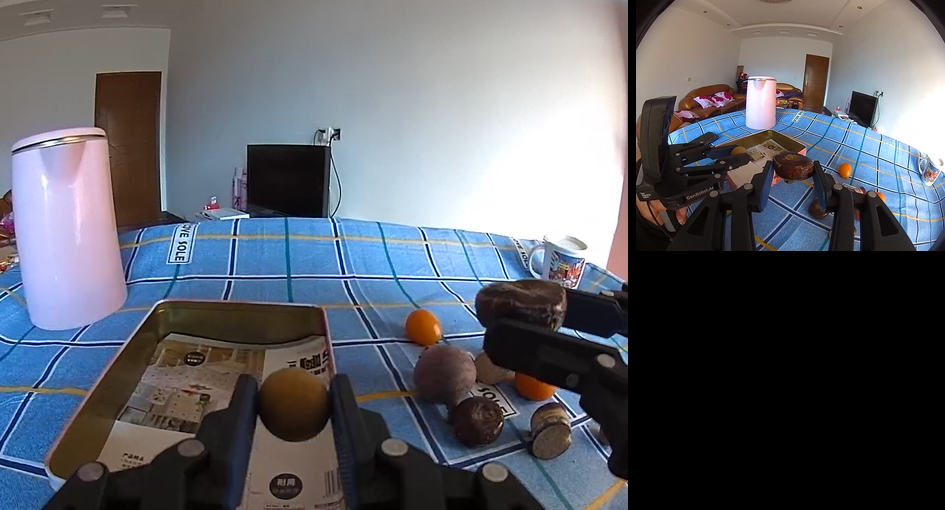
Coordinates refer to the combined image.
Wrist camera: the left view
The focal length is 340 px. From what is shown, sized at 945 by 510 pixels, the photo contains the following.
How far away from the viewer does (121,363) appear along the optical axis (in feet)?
0.639

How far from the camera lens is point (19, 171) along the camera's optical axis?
0.236 m

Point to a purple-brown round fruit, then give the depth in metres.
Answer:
(443,372), 0.220 metres

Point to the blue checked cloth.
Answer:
(248,264)

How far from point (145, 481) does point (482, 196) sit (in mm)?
1482

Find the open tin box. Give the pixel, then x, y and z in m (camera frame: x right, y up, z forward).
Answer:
(243, 309), at (-0.062, -0.047, 0.282)

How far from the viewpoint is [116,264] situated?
353 millimetres

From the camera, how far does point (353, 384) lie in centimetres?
25.4

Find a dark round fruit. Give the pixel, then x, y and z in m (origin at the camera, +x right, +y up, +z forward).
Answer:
(479, 420), at (0.117, -0.110, 0.190)

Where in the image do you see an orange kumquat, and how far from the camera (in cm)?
(425, 326), 31.5 cm

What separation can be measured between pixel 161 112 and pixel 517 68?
4.177 metres

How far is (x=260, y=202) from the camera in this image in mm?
2214

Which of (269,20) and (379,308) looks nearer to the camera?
(379,308)

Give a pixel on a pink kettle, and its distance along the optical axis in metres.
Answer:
(68,230), 0.278 metres

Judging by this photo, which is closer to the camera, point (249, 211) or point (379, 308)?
point (379, 308)

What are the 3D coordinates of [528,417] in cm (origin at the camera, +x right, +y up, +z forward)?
(18.3, -12.7, 21.3)

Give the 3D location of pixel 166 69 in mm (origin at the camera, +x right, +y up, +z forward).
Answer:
(-1896, 2572, 3700)

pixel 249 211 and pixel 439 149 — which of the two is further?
pixel 249 211

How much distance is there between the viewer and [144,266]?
43.5 cm

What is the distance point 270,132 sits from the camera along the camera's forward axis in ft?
7.536

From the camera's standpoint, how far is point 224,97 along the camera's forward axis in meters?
2.708

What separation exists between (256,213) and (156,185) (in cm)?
263.7

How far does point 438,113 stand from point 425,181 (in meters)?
0.337
